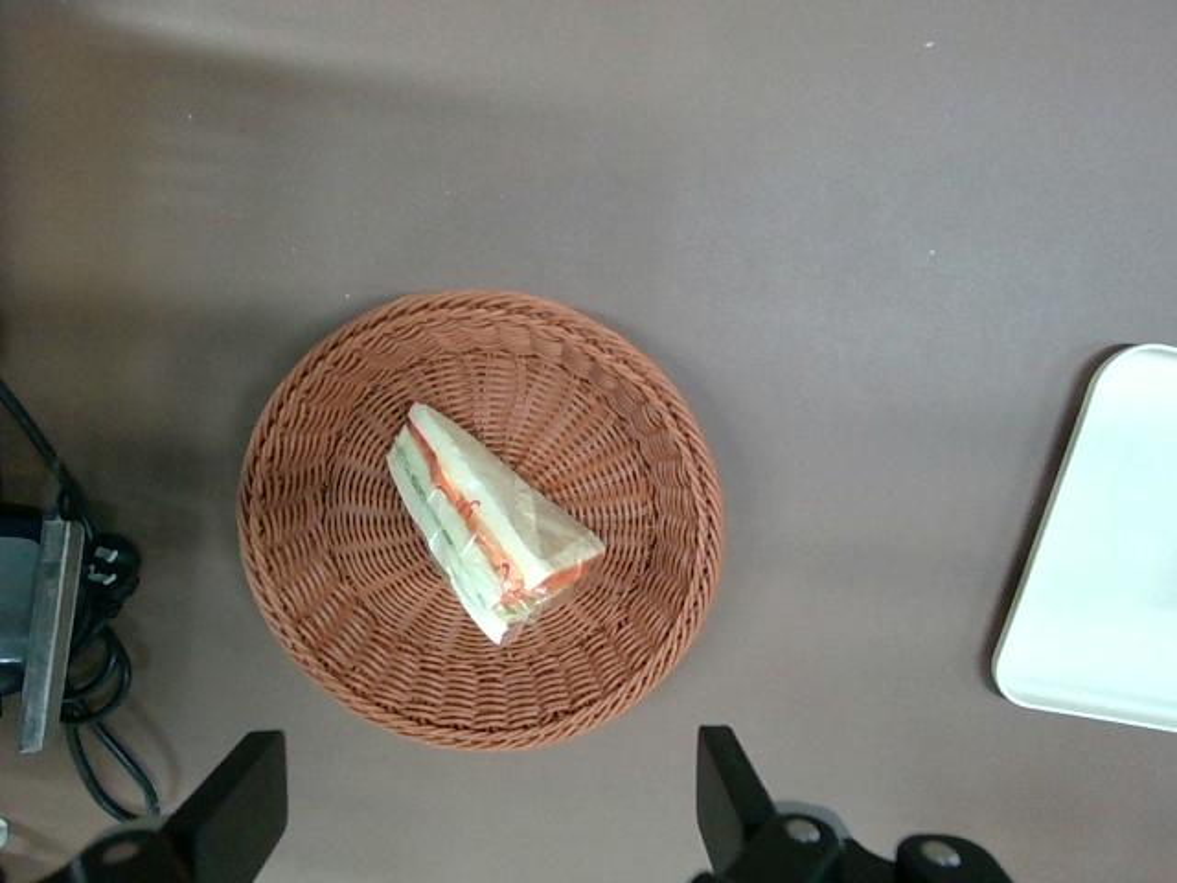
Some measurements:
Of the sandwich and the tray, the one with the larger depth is the tray.
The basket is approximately 28.7 centimeters in width.
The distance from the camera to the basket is 46.1 centimeters.
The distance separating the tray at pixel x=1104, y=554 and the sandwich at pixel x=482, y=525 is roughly 42.9 centimeters.
